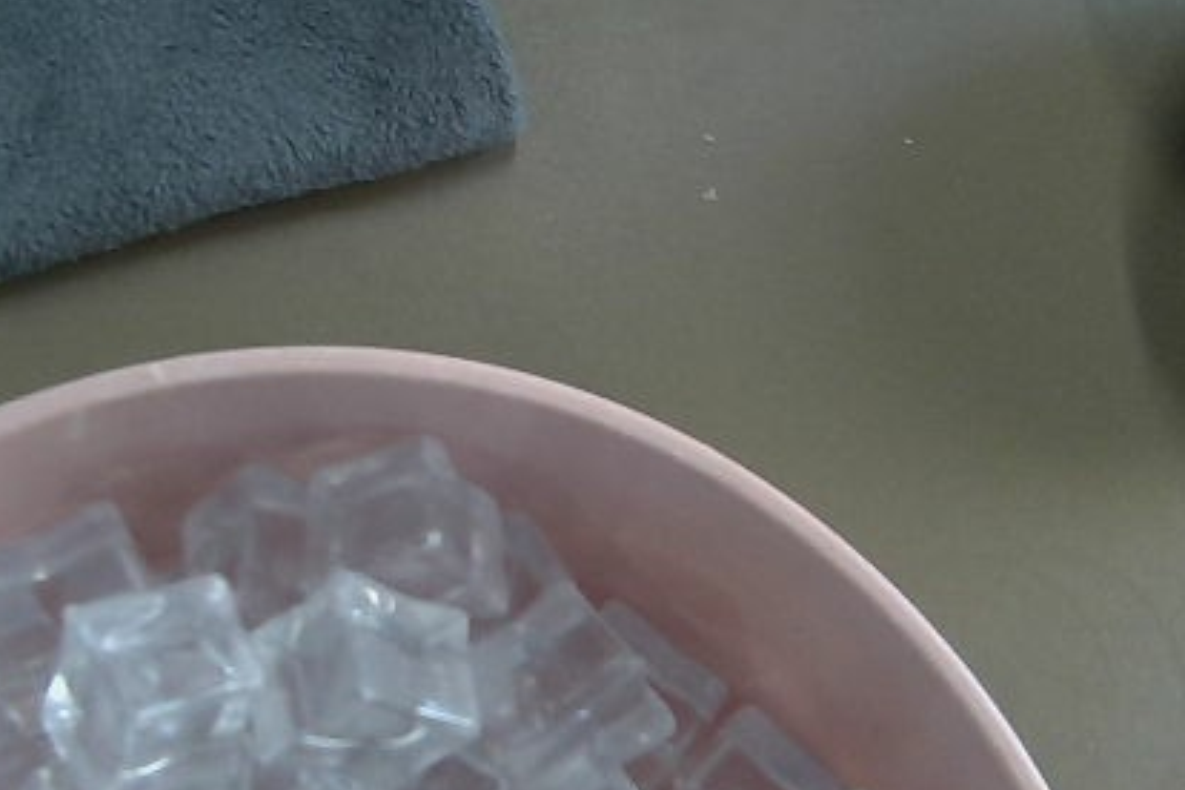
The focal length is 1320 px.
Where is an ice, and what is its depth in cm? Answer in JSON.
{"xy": [147, 717], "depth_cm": 17.7}
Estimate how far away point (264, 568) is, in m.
0.186
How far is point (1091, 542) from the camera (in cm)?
27.7
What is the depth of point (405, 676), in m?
0.183
